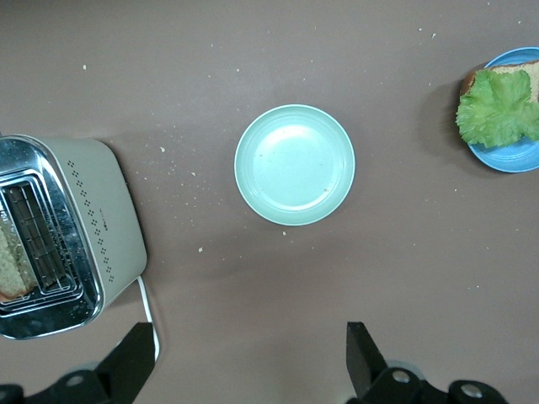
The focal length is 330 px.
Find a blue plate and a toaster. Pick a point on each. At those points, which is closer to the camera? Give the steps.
Blue plate: pixel (295, 162), depth ≈ 55.4 cm
Toaster: pixel (72, 243), depth ≈ 38.9 cm
Depths: 38.9 < 55.4
Answer: toaster
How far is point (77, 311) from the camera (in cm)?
40.5
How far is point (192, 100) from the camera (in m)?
0.54
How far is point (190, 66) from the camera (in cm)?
52.8
